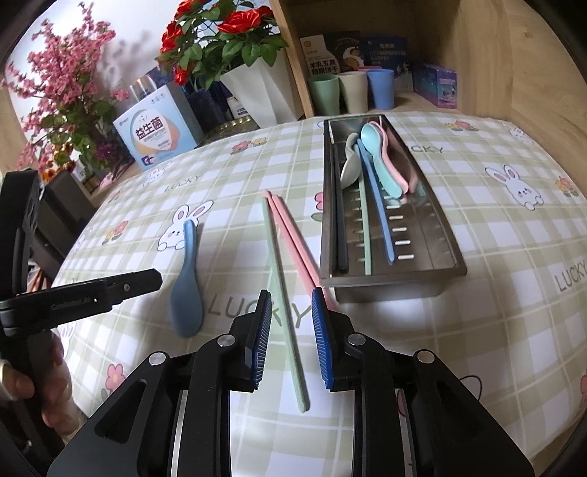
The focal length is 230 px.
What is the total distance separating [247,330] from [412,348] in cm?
11.4

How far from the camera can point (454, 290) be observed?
0.14 metres

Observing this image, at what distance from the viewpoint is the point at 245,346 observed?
0.243 ft

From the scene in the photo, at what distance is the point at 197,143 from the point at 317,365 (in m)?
0.68

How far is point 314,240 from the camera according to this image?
0.21 m

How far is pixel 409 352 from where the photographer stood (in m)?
0.12

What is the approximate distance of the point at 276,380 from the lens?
137mm

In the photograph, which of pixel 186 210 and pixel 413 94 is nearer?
pixel 186 210

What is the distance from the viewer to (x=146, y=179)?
504mm

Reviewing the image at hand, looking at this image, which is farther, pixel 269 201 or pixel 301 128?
pixel 301 128

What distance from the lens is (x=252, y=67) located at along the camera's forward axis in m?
0.36

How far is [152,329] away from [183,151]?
608 mm

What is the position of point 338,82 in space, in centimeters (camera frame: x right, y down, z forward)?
(10.8, -35.8, 40.3)

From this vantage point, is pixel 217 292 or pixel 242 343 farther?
pixel 217 292

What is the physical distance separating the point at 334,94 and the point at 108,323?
1.932ft

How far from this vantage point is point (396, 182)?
8.44 inches

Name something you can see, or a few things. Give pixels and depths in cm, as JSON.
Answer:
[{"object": "steel tray", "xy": [393, 284], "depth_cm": 13.6}, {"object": "green chopstick", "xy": [279, 283], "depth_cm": 19.0}, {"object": "pink chopstick", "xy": [294, 242], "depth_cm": 21.3}, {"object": "blue spoon", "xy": [189, 279], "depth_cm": 21.4}, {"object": "white flower pot", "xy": [257, 92], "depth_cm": 41.2}, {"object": "light blue box", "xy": [158, 136], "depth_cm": 57.5}]

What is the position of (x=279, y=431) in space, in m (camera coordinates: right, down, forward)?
(-0.007, 0.124, 0.111)
